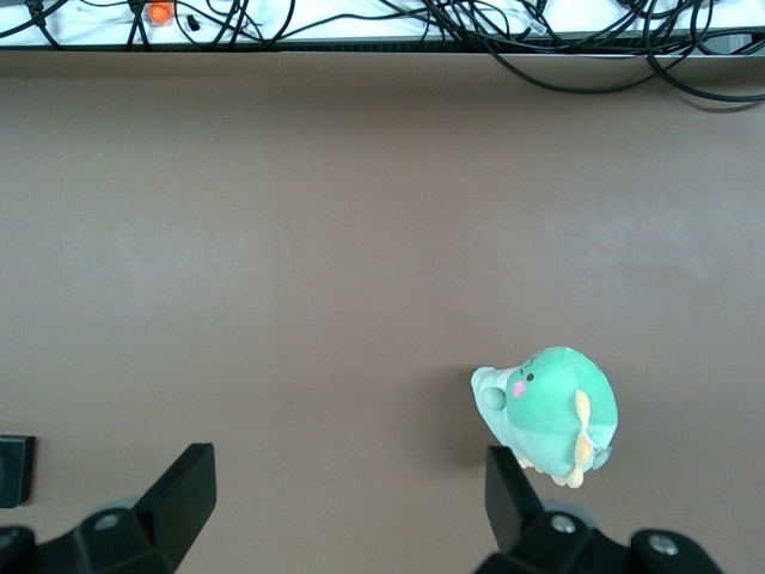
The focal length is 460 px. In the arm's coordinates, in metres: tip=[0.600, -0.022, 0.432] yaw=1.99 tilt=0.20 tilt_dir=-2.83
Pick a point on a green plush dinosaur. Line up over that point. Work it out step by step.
Green plush dinosaur: at (552, 411)
Spot straight below the gripper: (367, 361)
Offset right in the image ≈ 0.173 m
Offset up in the image ≈ -0.034 m
Image right, in the arm's axes = (cos(yaw), sin(yaw)) = (cos(1.99), sin(1.99)) = (-0.407, 0.913)
Image up, in the arm's axes = (-sin(yaw), cos(yaw)) = (-0.913, -0.407)
Move = offset right · image right + offset up · image up = 0.173 · (-0.407, 0.913) + (-0.034) · (-0.913, -0.407) = (-0.039, 0.172) m
Target = tip + move = (0.600, -0.022) + (-0.039, 0.172) = (0.561, 0.150) m
Length of the move = √((-0.039)² + 0.172²) = 0.176 m
Lined up before the move (within 0.02 m)? 0.176 ≥ 0.02, so no
